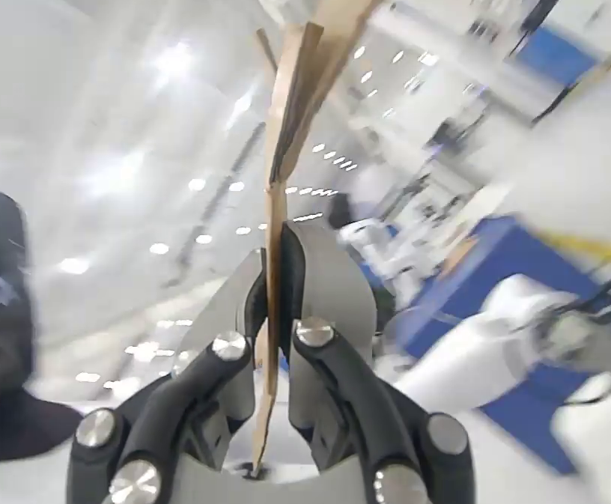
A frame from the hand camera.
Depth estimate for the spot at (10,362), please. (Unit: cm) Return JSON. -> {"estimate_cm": 31.9}
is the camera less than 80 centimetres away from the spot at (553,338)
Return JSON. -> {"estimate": true}
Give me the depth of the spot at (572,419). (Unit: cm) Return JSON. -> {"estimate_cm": 64.4}
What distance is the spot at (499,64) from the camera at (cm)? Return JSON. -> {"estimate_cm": 464.3}
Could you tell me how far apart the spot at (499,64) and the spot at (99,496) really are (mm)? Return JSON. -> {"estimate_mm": 5751}
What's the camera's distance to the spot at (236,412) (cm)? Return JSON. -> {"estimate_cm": 8.7}
